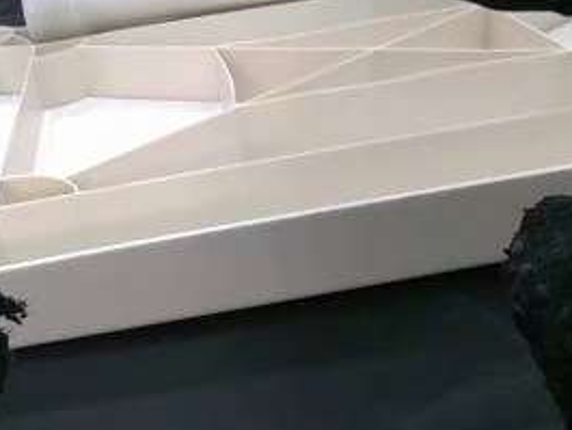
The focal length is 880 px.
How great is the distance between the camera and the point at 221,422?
25.6 centimetres

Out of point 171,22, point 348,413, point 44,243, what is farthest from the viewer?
point 171,22

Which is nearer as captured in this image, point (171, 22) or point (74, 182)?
point (74, 182)

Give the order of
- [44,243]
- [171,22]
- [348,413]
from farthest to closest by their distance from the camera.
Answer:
[171,22] > [44,243] > [348,413]

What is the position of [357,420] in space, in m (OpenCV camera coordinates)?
(0.020, 0.058, 0.252)

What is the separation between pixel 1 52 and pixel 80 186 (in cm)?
21.6

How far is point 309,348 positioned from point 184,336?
42 millimetres

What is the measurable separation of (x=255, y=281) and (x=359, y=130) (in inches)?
4.55

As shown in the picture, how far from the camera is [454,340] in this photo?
27.8cm

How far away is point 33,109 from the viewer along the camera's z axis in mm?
461

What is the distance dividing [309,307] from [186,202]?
0.194 feet

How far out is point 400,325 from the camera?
28.7 cm

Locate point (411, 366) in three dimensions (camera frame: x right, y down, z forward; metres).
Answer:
(0.037, 0.045, 0.269)

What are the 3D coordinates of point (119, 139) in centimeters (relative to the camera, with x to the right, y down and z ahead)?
(-8.2, -3.7, 43.0)

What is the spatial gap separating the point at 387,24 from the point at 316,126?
0.124m

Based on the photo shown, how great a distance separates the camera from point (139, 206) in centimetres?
31.6

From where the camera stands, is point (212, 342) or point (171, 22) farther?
point (171, 22)

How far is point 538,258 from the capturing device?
0.095m

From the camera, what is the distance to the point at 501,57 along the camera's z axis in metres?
0.396

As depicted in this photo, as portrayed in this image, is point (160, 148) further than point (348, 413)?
Yes

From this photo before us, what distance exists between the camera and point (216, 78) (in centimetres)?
46.9

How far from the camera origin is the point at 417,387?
261 mm

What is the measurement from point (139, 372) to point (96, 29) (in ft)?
1.018
